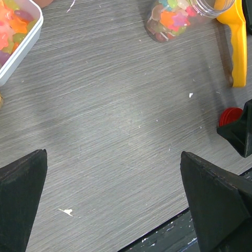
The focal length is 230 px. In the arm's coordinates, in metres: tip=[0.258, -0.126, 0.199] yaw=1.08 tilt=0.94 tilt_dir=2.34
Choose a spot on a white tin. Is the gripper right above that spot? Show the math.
White tin: at (7, 63)
Where the gripper would land: (64, 140)
Error right in the picture ~ -0.071 m
Error up in the picture ~ 0.086 m
Picture right, in the arm's axes = (cos(yaw), sin(yaw)) = (cos(1.08), sin(1.08)) = (0.471, 0.882)
Picture up, in the arm's axes = (-sin(yaw), cos(yaw)) = (-0.882, 0.471)
Move = error right * picture right + error up * picture up = -0.071 * (0.471, 0.882) + 0.086 * (-0.882, 0.471) = (-0.109, -0.022) m
New position = tip + move = (0.258, -0.126) + (-0.109, -0.022) = (0.149, -0.148) m
Distance to move = sqrt((-0.109)**2 + (-0.022)**2) = 0.111 m
Lined up (within 0.02 m)? 0.111 >= 0.02, so no
